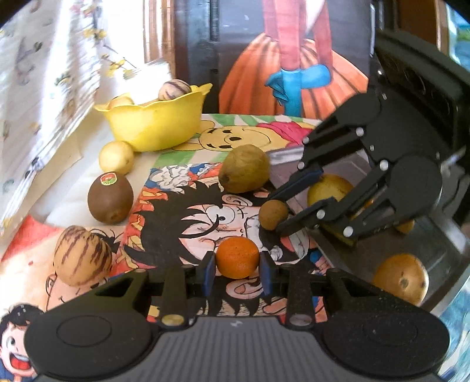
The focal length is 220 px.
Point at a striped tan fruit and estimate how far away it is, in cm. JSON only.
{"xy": [82, 255], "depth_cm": 12.9}
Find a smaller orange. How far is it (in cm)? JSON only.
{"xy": [237, 255], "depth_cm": 15.3}
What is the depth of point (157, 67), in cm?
27.9
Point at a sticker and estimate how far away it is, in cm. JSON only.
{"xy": [110, 178], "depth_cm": 20.1}
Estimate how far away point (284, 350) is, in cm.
4.4
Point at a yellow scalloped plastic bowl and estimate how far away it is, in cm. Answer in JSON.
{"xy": [157, 125], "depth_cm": 30.5}
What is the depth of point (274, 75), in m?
0.644
